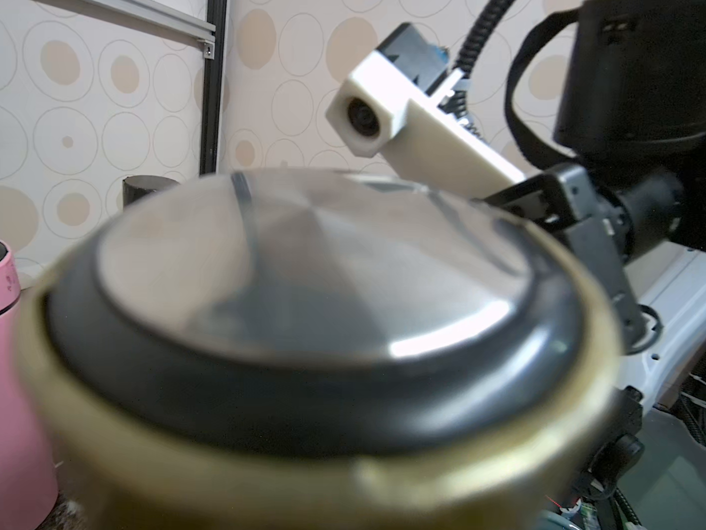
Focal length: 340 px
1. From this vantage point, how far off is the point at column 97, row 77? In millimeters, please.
Roughly 514 millimeters.
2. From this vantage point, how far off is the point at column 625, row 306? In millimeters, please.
Roughly 134 millimeters.
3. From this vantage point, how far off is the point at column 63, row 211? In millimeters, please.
Roughly 523 millimeters.
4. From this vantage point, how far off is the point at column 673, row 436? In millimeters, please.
Roughly 573 millimeters.
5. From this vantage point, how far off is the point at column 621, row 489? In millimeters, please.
Roughly 444 millimeters.
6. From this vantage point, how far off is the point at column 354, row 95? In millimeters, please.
Roughly 145 millimeters.
